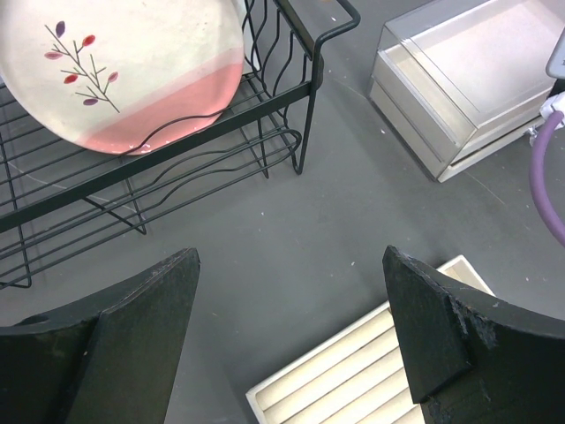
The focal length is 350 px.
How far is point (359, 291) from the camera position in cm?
33.4

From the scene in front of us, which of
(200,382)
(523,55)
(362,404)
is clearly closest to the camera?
(362,404)

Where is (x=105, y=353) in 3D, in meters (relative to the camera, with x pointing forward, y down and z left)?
(0.077, 0.032, 0.041)

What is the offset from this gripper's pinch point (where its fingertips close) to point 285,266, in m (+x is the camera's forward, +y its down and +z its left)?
(0.196, 0.035, 0.002)

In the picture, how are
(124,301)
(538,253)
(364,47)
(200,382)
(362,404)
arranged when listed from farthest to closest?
(364,47) > (538,253) > (200,382) > (362,404) > (124,301)

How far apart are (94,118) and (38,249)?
14.9cm

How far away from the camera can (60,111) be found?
0.320m

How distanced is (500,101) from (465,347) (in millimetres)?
339

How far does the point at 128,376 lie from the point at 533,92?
41.6 centimetres

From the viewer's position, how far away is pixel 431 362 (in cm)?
9.9

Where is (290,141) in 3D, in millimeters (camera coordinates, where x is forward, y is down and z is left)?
(395, -81, -3)

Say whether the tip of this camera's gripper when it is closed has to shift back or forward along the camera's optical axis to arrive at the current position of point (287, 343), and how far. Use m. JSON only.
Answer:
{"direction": "forward", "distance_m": 0.170}

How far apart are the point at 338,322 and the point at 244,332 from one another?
8.9 cm

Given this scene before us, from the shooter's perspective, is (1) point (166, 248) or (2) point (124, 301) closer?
(2) point (124, 301)

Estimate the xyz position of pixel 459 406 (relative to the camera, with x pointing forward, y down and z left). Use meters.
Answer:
(0.083, 0.047, -0.042)

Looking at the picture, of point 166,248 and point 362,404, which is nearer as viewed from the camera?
point 362,404

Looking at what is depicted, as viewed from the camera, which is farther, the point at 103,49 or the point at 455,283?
the point at 103,49

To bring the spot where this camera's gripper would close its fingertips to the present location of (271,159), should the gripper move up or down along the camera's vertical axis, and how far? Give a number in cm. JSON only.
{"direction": "up", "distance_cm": 7.8}

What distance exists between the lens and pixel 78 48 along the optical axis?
29.0 centimetres

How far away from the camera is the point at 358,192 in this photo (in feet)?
1.218

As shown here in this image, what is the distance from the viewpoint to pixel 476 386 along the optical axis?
7.5cm

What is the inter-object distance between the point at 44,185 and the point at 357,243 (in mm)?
347

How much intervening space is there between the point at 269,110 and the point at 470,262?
0.817ft

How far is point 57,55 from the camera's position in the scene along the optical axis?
28.8cm

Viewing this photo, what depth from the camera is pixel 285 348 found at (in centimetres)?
31.8

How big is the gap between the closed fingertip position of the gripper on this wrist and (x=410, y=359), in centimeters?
6.1

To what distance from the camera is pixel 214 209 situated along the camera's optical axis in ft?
1.214
